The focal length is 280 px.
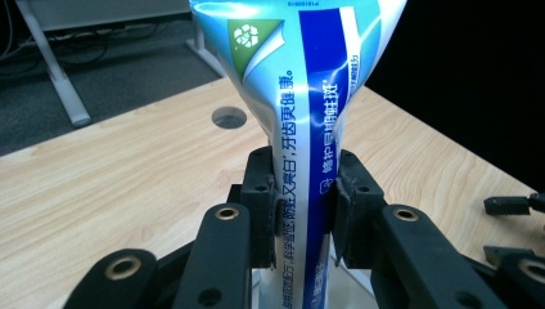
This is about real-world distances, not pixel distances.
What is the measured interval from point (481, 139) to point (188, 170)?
1.869 ft

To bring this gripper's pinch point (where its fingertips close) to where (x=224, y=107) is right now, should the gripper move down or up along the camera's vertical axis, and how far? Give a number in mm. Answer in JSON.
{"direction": "up", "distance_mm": 76}

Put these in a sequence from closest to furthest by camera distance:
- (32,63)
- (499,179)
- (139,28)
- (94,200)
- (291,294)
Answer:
(291,294) < (94,200) < (499,179) < (32,63) < (139,28)

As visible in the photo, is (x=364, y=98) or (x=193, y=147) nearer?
(x=193, y=147)

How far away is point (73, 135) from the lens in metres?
0.335

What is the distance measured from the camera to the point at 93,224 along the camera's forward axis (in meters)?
0.267

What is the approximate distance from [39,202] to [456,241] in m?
0.441

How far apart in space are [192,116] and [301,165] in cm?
33.5

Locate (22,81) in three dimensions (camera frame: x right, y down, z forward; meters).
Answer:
(-1.171, -0.342, 1.296)

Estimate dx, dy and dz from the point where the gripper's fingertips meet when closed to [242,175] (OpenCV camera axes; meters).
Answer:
(-0.045, 0.017, 0.216)

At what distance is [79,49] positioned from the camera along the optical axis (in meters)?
1.526

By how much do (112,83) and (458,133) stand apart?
1.457 metres

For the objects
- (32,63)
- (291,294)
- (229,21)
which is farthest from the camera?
(32,63)

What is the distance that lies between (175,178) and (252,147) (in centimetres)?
10.3

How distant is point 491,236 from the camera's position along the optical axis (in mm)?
320

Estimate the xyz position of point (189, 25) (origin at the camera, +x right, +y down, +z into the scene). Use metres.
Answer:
(-0.566, -0.883, 1.891)

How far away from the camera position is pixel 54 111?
1197 millimetres

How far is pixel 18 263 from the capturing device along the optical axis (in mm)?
236

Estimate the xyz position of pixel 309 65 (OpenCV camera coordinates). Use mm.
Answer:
(9, -22, 69)

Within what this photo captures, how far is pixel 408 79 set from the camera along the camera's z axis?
611 millimetres

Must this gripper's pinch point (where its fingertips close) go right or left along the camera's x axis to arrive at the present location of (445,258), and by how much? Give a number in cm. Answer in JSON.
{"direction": "right", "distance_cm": 2.5}

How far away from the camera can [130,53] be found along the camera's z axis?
5.150 feet

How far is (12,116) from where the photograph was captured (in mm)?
1151

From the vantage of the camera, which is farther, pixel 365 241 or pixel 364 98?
pixel 364 98

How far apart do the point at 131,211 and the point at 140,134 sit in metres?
0.111

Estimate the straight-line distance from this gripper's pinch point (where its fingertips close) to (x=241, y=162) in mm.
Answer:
234

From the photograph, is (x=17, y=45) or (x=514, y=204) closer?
(x=514, y=204)
